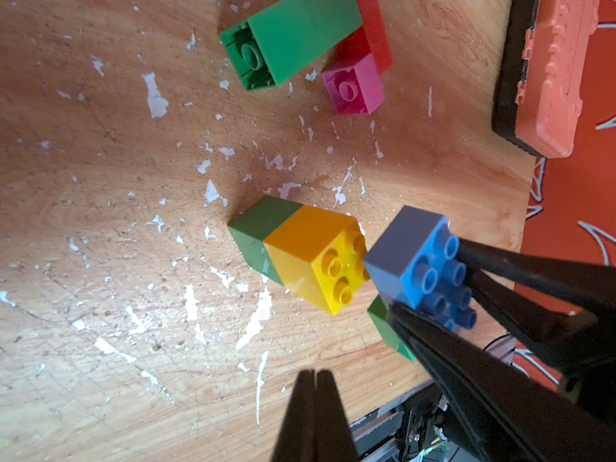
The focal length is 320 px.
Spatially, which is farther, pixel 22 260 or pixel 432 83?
pixel 432 83

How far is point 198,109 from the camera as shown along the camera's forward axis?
0.17 m

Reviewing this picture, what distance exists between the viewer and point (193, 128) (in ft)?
0.55

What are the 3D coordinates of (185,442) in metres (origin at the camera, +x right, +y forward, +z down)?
(-0.071, 0.200, 0.114)

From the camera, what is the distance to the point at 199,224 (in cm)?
17.9

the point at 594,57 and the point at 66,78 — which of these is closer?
the point at 66,78

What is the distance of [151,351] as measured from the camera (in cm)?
17.6

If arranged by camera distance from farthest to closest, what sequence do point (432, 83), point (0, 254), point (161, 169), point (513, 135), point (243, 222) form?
point (513, 135), point (432, 83), point (243, 222), point (161, 169), point (0, 254)

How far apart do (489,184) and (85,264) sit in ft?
1.48

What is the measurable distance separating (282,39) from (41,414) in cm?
19.4

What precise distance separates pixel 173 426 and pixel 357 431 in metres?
0.20

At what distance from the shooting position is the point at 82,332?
15.3cm

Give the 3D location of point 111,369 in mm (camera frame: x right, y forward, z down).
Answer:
(-95, 165, 62)

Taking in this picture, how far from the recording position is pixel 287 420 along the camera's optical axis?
0.08m

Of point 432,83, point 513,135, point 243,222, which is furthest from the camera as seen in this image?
point 513,135

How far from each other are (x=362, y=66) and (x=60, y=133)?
0.526 ft

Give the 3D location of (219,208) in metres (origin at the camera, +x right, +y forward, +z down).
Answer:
(-0.050, 0.184, -0.013)

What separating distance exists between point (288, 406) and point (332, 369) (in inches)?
8.25

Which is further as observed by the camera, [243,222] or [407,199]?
[407,199]

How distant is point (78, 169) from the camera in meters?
0.14

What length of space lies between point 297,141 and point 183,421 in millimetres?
171

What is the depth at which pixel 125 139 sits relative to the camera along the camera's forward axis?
14.8cm

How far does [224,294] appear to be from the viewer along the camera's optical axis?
19.7 cm
